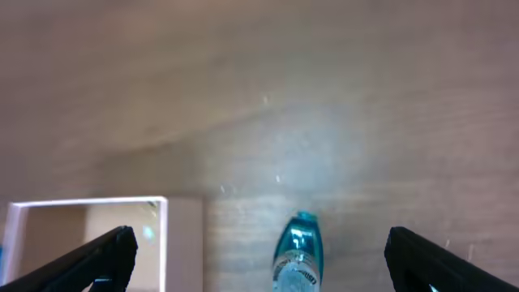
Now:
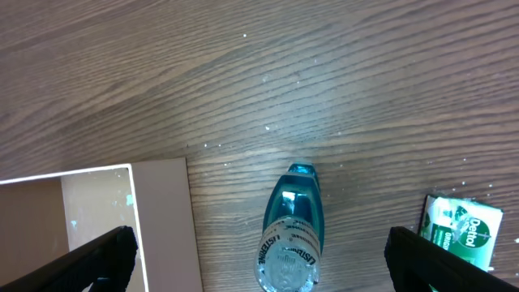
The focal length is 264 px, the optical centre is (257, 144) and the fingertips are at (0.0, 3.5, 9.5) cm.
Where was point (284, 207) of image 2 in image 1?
[292, 242]
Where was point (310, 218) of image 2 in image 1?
[313, 253]
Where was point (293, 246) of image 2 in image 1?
[300, 268]
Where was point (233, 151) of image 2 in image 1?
[247, 197]
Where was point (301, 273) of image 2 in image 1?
[304, 290]
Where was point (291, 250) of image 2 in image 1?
[298, 271]
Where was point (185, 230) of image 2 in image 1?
[196, 263]
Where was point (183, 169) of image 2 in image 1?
[200, 209]
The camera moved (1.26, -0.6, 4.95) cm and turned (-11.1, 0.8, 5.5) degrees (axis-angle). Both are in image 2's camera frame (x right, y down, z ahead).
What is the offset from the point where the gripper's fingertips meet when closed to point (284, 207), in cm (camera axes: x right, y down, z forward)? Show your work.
Match in image 1: (292, 242)
Lens distortion: small
Corrected for the turn = (292, 242) rotated by (11.1, -0.8, -5.5) degrees = (293, 184)
Shift in y = 184 − 207 = -23 px
Pixels from centre = 184 − 144 = 40 px
Depth = (focal length × move down − pixels from centre × move ahead) ÷ shift = (264 × (-0.6) − 40 × 4.95) ÷ (-23) = (-158.4 − 198) ÷ (-23) = -356.4 ÷ (-23) = 15.5 cm
Right of the camera = (x − centre x) × depth ÷ focal length = (284 − 257) × 15.5 ÷ 264 = 1.6 cm
Down from the camera = (y − centre y) × depth ÷ focal length = (207 − 144) × 15.5 ÷ 264 = 3.7 cm
From the fingertips = (right, down, depth) − fingertips = (1.6, 3.7, 15.5) − (0.0, 3.5, 9.5) = (1.6, 0.2, 6.0) cm
Would the fingertips close on that exact spot? no
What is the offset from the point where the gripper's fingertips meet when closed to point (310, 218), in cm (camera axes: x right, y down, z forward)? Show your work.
Match in image 1: (313, 253)
Lens distortion: small
Corrected for the turn = (313, 253) rotated by (11.1, -0.8, -5.5) degrees = (313, 192)
Shift in y = 192 − 218 = -26 px
Pixels from centre = 192 − 144 = 48 px
Depth = (focal length × move down − pixels from centre × move ahead) ÷ shift = (264 × (-0.6) − 48 × 4.95) ÷ (-26) = (-158.4 − 237.6) ÷ (-26) = -396 ÷ (-26) = 15.2 cm
Right of the camera = (x − centre x) × depth ÷ focal length = (310 − 257) × 15.2 ÷ 264 = 3.1 cm
Down from the camera = (y − centre y) × depth ÷ focal length = (218 − 144) × 15.2 ÷ 264 = 4.3 cm
From the fingertips = (right, down, depth) − fingertips = (3.1, 4.3, 15.2) − (0.0, 3.5, 9.5) = (3.1, 0.8, 5.7) cm
Would the fingertips close on that exact spot? no
